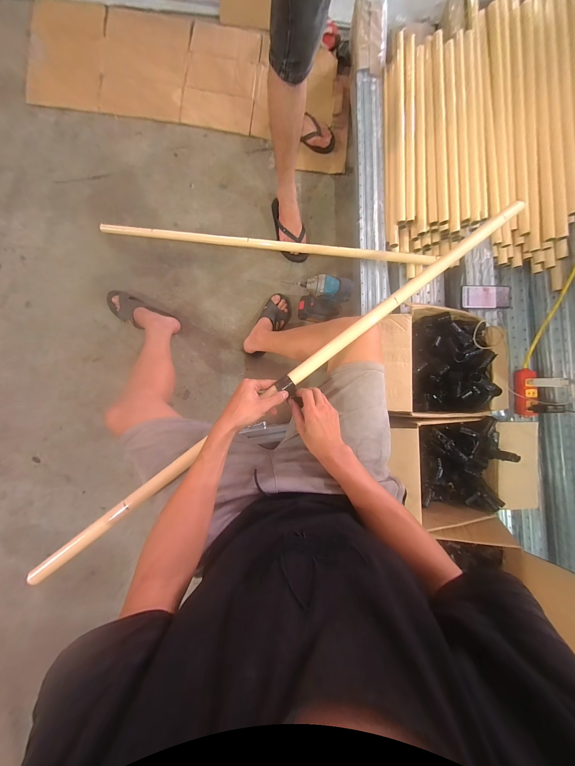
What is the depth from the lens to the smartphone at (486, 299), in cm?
80.7
